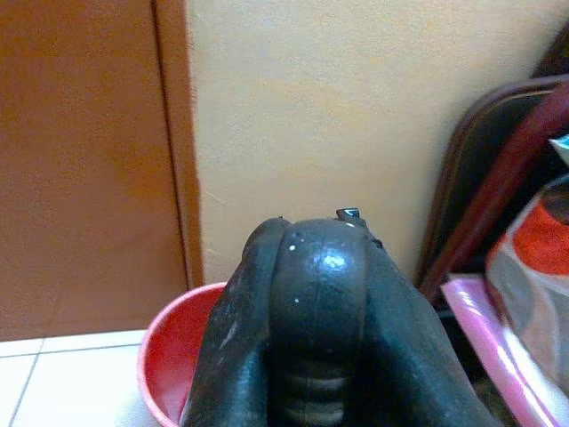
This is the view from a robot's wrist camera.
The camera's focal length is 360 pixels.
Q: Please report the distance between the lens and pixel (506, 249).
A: 59.3 cm
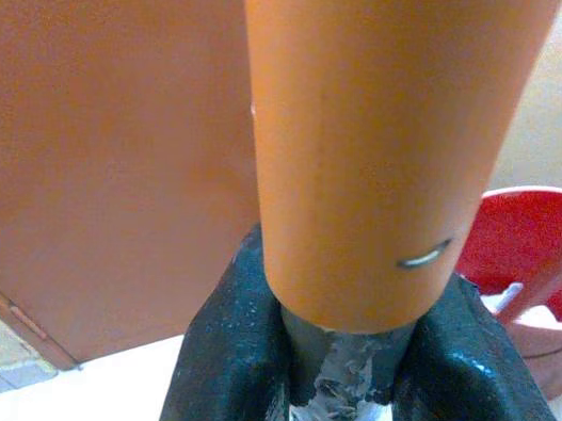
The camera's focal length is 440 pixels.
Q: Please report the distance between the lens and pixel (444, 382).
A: 6.0 cm
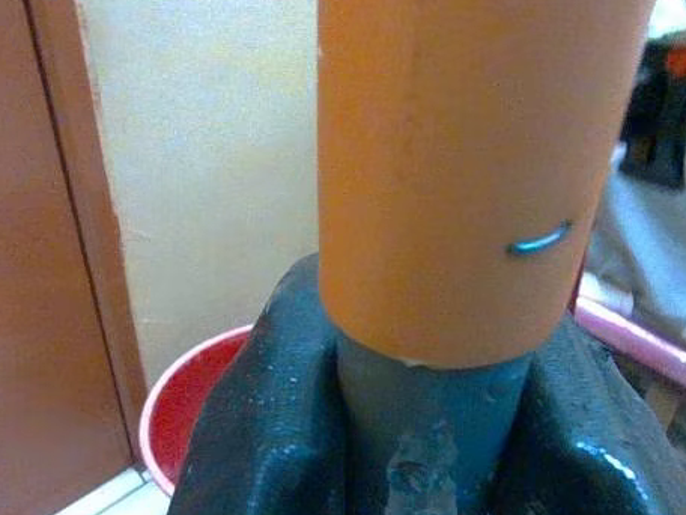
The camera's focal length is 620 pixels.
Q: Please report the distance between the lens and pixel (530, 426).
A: 6.4 cm
